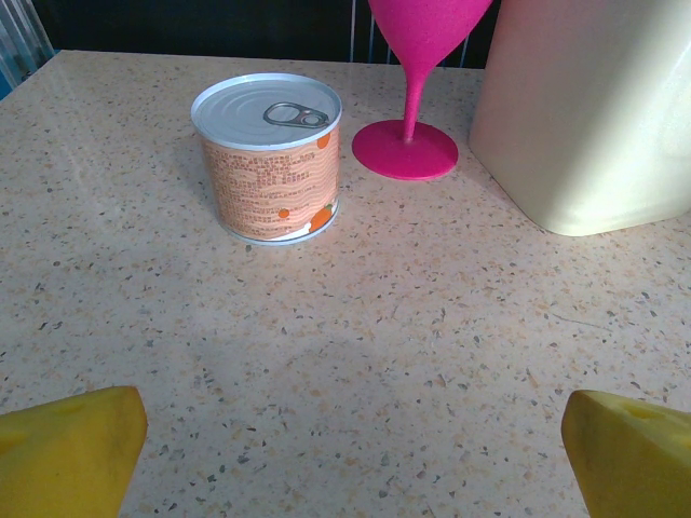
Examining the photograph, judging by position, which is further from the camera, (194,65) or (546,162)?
(194,65)

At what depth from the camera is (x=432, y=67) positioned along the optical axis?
253mm

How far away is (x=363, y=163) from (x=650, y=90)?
16.3 cm

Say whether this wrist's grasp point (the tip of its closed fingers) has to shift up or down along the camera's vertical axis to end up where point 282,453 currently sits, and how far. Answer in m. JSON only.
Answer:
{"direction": "down", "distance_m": 0.041}

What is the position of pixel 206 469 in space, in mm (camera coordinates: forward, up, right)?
(156, -79, -52)

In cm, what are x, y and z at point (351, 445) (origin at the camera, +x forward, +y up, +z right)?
(16.4, -7.3, 0.2)

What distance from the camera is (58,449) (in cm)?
6.9

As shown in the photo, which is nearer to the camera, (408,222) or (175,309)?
(175,309)

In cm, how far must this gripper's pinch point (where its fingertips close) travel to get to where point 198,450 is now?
9.7

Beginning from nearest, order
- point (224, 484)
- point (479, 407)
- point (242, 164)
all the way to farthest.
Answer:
point (224, 484), point (479, 407), point (242, 164)

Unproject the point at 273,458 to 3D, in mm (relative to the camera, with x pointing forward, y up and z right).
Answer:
(159, -76, -27)

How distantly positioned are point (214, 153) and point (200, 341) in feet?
0.294

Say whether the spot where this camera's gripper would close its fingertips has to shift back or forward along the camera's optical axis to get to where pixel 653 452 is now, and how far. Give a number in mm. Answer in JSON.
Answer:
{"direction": "back", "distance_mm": 26}

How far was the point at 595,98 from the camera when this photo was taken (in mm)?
196

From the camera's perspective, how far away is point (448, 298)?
214 millimetres

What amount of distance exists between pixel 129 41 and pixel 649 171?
0.459m

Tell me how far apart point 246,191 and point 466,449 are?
15.3 cm

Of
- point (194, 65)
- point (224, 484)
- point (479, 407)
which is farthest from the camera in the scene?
point (194, 65)

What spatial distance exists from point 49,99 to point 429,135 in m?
0.309

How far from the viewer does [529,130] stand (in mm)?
241

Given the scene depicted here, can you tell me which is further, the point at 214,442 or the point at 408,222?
the point at 408,222

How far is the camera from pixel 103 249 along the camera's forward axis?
0.752ft

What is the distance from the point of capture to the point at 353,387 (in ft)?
0.590

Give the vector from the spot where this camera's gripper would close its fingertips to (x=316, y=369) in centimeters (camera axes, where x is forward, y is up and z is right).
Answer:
(9.2, -1.5, -1.4)

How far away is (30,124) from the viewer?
12.36 inches

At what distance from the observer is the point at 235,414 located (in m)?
0.170

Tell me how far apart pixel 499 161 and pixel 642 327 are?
12.8 cm
